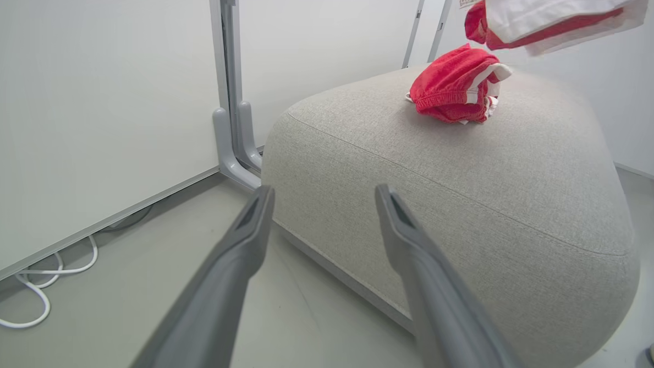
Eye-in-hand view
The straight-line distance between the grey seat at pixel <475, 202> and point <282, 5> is 67.3 centimetres.
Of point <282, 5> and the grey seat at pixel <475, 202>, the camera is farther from point <282, 5>.
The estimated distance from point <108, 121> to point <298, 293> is 49.4 centimetres.
